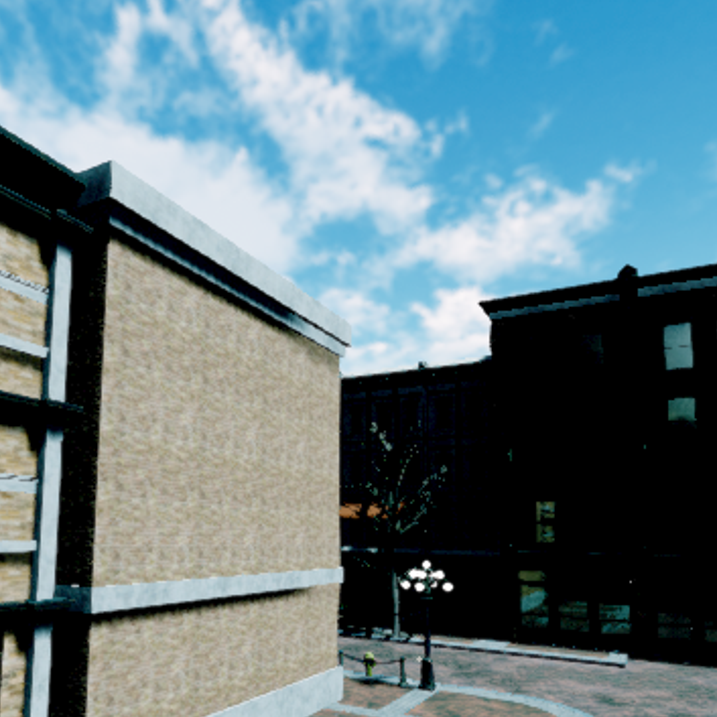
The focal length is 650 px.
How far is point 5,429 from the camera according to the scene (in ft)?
27.1

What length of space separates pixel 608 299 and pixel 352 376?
13.6 meters

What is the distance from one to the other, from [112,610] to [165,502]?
7.38 feet

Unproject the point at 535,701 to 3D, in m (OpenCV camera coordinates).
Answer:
(4.86, 9.60, 17.76)

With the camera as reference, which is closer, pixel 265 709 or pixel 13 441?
pixel 13 441

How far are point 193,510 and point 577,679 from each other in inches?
625

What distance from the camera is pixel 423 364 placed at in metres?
36.0

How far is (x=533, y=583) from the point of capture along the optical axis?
27922 millimetres

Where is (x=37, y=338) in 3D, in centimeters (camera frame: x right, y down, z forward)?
(-470, -29, 906)

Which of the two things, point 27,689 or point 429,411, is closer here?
point 27,689

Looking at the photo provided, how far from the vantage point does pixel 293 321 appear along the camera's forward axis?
16422 millimetres

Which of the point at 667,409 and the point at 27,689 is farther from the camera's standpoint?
the point at 667,409

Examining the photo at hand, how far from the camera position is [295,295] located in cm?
1635

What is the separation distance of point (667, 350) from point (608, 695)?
1468cm

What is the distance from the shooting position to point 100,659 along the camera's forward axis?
920 cm

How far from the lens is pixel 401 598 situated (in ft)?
112

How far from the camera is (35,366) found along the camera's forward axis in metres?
8.93

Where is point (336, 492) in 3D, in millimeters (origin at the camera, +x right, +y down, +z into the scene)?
(-677, 3785, 17819)

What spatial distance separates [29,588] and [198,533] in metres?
4.04

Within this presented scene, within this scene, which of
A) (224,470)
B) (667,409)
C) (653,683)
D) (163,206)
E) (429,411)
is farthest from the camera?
(429,411)

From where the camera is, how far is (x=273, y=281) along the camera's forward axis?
15.4 meters

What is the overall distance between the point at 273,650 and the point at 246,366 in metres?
6.48

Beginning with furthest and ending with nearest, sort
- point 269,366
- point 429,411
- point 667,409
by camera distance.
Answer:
point 429,411, point 667,409, point 269,366
